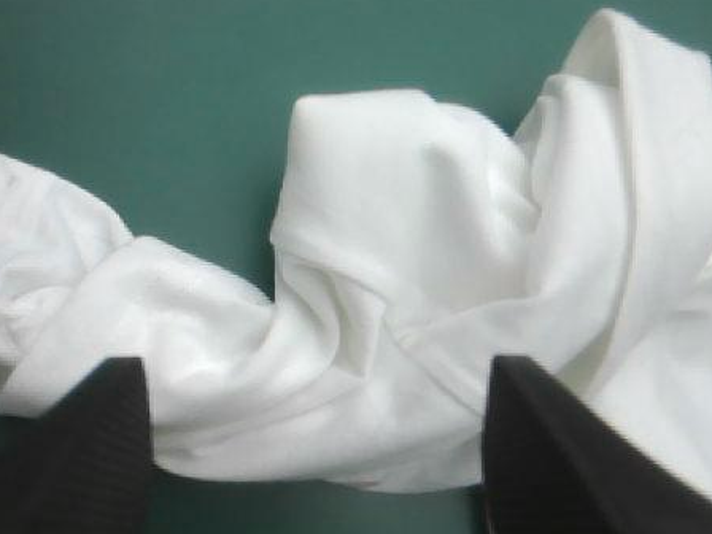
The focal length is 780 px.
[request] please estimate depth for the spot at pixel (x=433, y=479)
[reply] The range from the camera to the spot at pixel (x=433, y=479) is 0.213 m.
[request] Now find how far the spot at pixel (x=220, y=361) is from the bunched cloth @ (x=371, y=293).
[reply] The distance of the bunched cloth @ (x=371, y=293) from the spot at pixel (x=220, y=361) is about 0.040 m.
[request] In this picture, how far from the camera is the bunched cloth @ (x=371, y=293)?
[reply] Along the camera's viewing axis, the bunched cloth @ (x=371, y=293) is 0.193 m out.
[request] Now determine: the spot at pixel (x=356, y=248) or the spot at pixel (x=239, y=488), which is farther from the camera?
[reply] For the spot at pixel (x=356, y=248) versus the spot at pixel (x=239, y=488), the deeper object is the spot at pixel (x=239, y=488).
